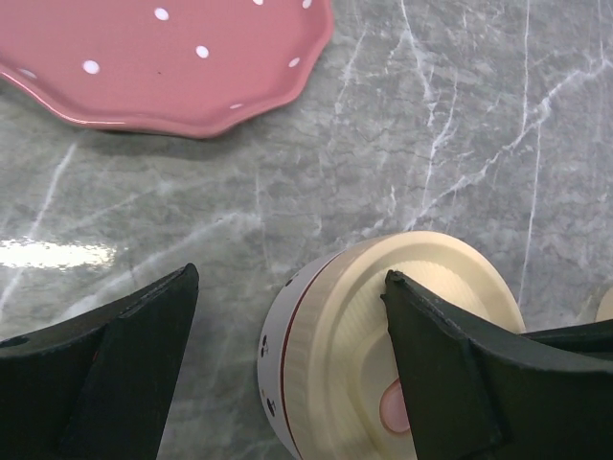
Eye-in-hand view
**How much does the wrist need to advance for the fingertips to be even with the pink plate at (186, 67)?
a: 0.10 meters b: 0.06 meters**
a

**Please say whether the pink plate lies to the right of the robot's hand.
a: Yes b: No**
b

